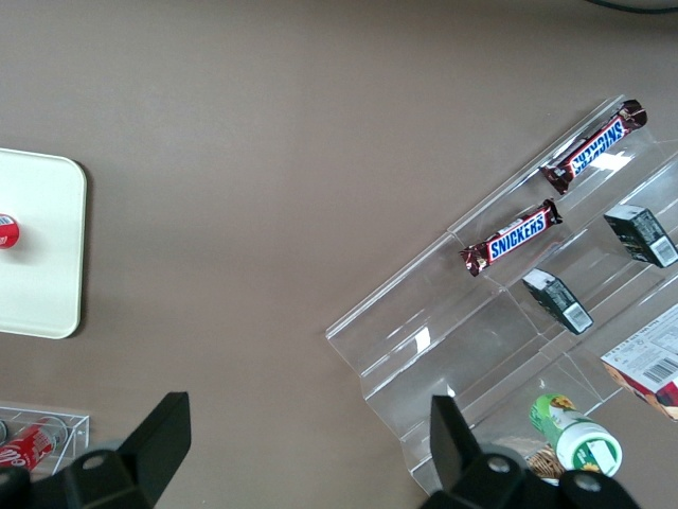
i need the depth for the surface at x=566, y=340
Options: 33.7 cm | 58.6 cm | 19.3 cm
58.6 cm
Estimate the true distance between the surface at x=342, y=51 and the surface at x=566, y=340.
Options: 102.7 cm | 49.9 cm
49.9 cm
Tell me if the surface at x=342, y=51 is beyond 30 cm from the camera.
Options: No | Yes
Yes
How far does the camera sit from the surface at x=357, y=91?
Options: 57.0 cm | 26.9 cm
57.0 cm
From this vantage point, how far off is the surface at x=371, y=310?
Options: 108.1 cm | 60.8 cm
60.8 cm
